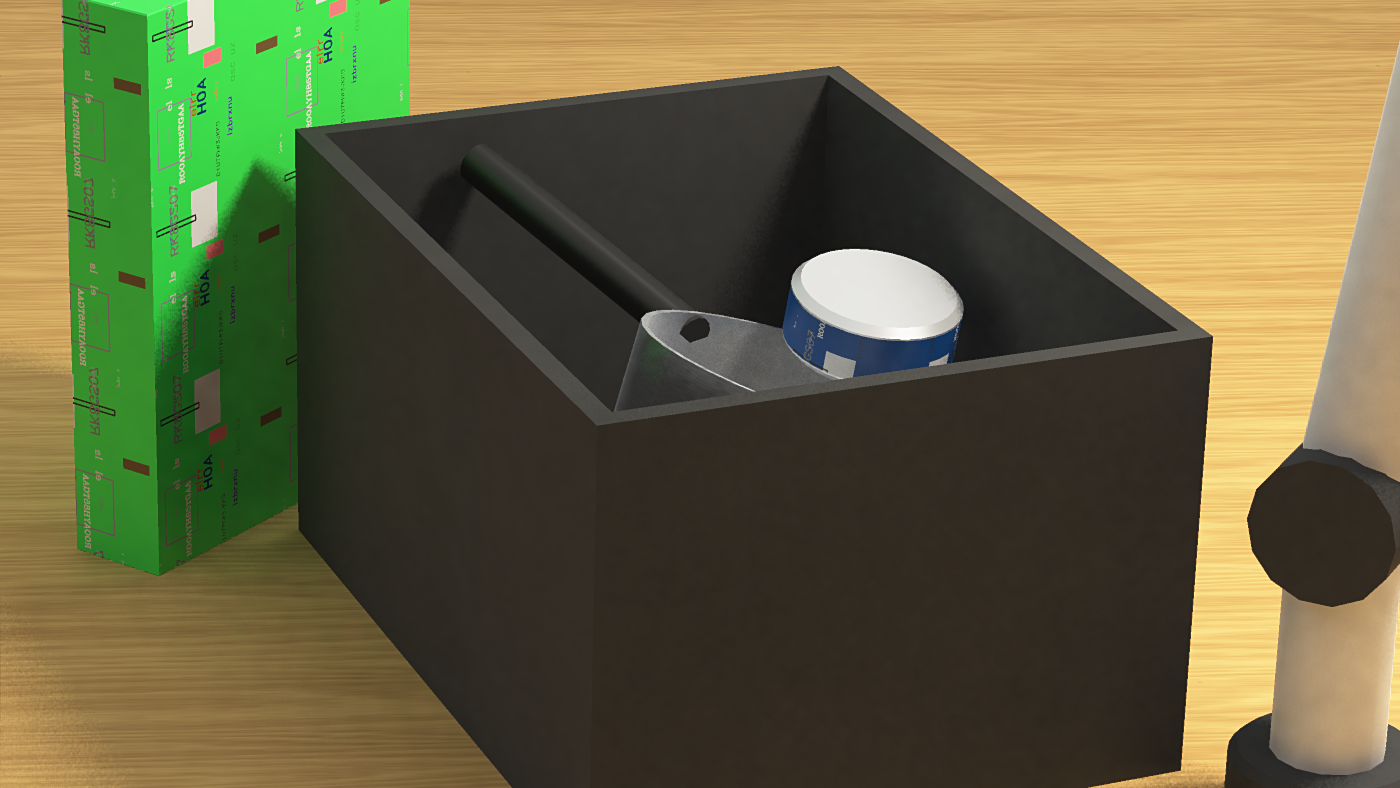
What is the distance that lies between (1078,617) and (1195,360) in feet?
0.428

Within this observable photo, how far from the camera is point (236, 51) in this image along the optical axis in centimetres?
227.7

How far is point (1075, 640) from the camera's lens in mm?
2106

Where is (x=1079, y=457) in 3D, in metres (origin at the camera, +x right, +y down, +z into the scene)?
(0.171, 0.029, 2.069)

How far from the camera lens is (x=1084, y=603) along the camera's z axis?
6.890 feet

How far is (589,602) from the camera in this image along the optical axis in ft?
6.556

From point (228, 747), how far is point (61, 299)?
22.84 inches

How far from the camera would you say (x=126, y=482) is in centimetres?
231.8

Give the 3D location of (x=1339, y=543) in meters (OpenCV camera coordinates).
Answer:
(0.282, 0.066, 2.026)

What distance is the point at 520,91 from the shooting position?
3.032m

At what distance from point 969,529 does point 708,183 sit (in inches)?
15.41

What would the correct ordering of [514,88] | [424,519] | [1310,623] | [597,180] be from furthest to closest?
[514,88] → [597,180] → [424,519] → [1310,623]

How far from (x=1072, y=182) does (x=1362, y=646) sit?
87.7 centimetres

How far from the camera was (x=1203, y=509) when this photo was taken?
95.94 inches

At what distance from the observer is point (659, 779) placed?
204.2 centimetres

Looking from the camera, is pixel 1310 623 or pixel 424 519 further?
pixel 424 519

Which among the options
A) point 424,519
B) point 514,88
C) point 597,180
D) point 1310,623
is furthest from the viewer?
point 514,88

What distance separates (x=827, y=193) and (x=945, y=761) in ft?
1.379

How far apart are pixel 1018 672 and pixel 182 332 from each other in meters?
0.475

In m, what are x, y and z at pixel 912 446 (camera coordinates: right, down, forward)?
(0.094, 0.023, 2.030)

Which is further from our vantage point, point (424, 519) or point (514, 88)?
point (514, 88)

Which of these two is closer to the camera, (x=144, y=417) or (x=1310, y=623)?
(x=1310, y=623)

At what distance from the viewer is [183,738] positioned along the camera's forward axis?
2163mm
